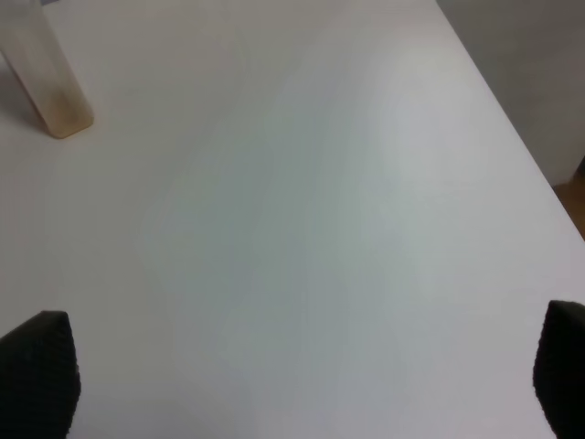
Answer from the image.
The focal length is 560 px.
**Question:** Looking at this photo, is the spot at (520, 61) or the spot at (113, 44) farther from where the picture was taken? Answer in JSON.
**Answer:** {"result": "spot at (520, 61)"}

**Question:** Depth estimate for the spot at (491, 316), please. Use mm. Answer in JSON.
**Answer:** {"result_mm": 355}

**Question:** The spot at (91, 151) — depth, in mm? Answer in JSON.
**Answer:** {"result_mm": 458}

**Question:** When you look at this picture and think about how far things are from the camera, which would you say is nearer, the spot at (363, 59) or the spot at (356, 268)? Answer in JSON.
**Answer:** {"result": "spot at (356, 268)"}

**Question:** I'm wondering how far the spot at (356, 268) is from the spot at (91, 151). Use mm. Answer in JSON.
**Answer:** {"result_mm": 239}

**Question:** Find the depth of the spot at (441, 314). Use mm. Answer in JSON.
**Answer:** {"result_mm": 356}

**Question:** How far are the spot at (441, 314) and the spot at (113, 44) from each other, in mm? Answer in JSON.
**Answer:** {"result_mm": 411}

**Question:** How distant is the spot at (520, 61) from the spot at (363, 59), in mm? Answer in JSON.
**Answer:** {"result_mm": 559}

